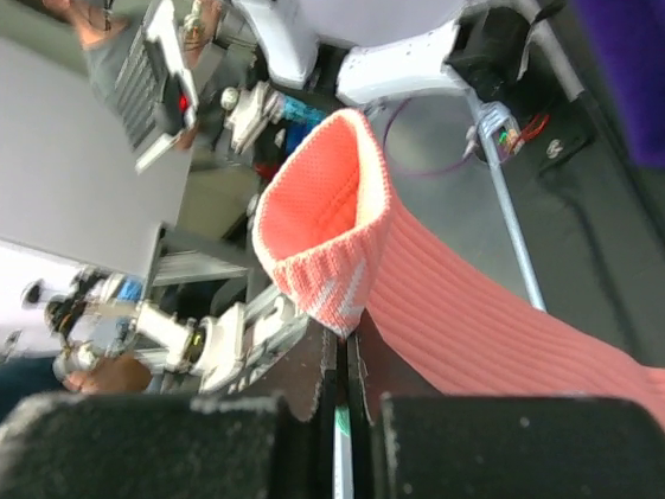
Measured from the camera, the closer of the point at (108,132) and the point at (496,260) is the point at (496,260).
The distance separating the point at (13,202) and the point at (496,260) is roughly 2.07 m.
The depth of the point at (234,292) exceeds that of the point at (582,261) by 2.40 m.
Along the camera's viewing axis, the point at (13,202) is 1.94 m out.
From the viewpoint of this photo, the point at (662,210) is 0.40 m away.
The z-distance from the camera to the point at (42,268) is 2.87 m.
